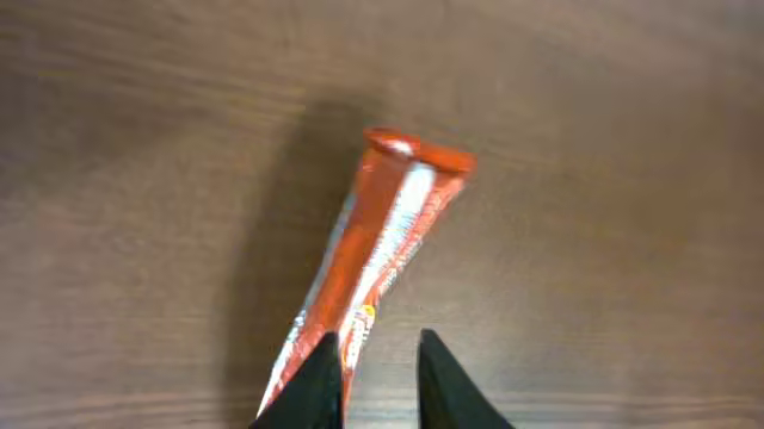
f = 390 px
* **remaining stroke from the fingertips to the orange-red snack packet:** 0.098 m
